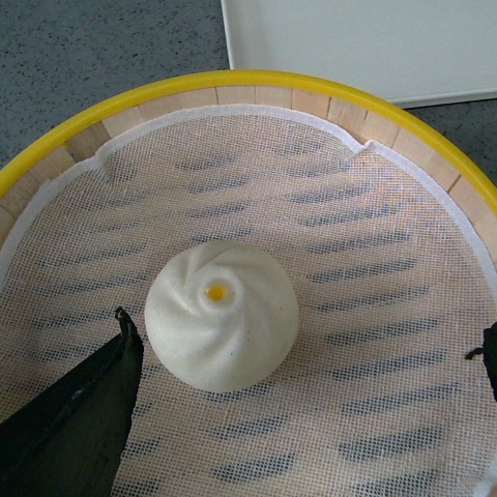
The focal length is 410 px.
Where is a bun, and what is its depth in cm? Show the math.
Position in the image: (222, 315)
Opposite edges: (153, 350), (290, 282)
Apparent size = √((290 - 153)² + (350 - 282)²) = 153 px
True size ≈ 5.3 cm
Depth = focal length × true size / apparent size = 410 × 5.3 / 153 = 14.2 cm
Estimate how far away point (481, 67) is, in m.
0.271
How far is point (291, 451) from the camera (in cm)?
14.6
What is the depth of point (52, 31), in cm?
29.1
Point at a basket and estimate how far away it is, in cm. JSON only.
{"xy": [354, 98], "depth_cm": 17.3}
